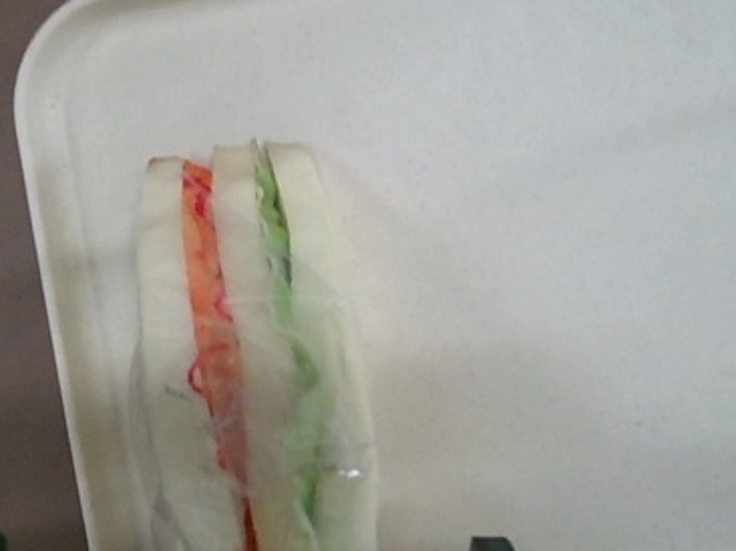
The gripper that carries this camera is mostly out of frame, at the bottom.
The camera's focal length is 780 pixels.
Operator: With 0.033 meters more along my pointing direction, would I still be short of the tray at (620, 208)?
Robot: Yes
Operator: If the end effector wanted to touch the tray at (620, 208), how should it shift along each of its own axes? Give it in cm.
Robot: right 10.0, up 6.8, forward 6.2
